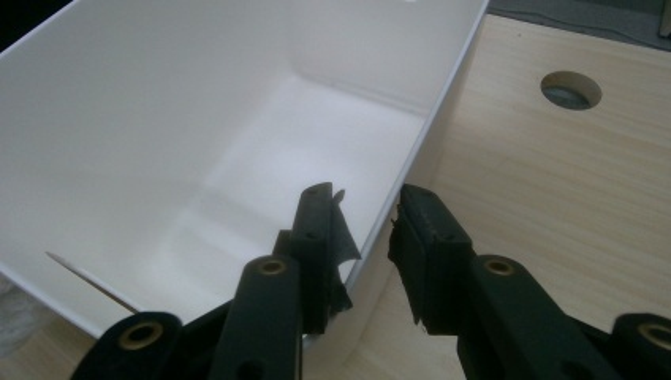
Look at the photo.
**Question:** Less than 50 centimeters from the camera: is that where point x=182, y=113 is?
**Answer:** yes

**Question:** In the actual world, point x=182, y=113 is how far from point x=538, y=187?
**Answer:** 27.2 centimeters

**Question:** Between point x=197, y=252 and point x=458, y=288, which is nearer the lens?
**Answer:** point x=458, y=288

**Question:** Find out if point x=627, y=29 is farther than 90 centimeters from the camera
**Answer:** yes

